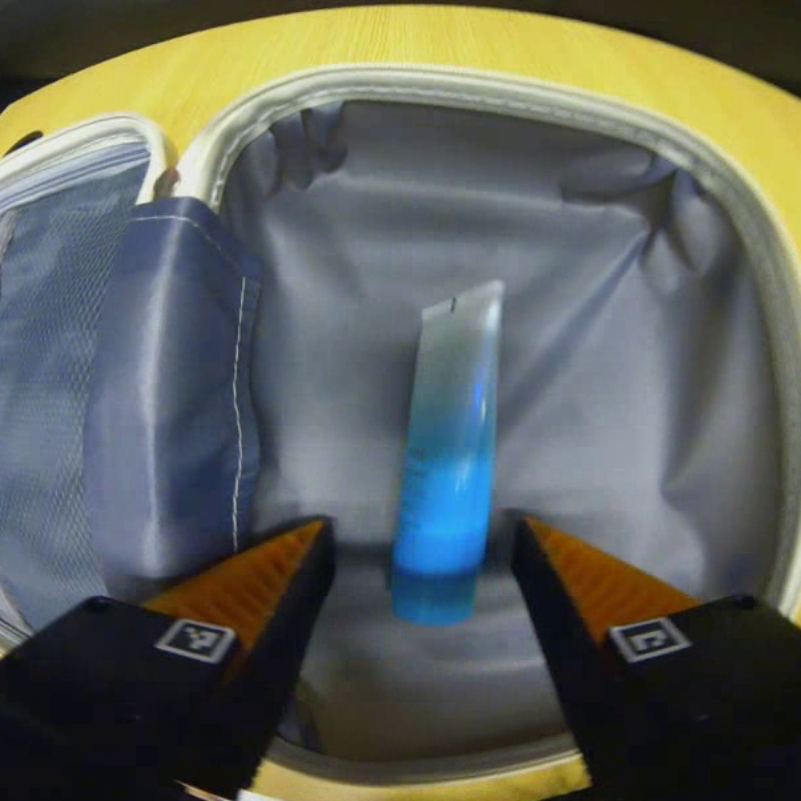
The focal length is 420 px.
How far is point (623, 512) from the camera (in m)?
0.152
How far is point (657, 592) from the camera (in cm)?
8.4
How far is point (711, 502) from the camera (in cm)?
14.1
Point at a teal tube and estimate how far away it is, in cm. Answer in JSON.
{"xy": [442, 495], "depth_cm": 12.6}
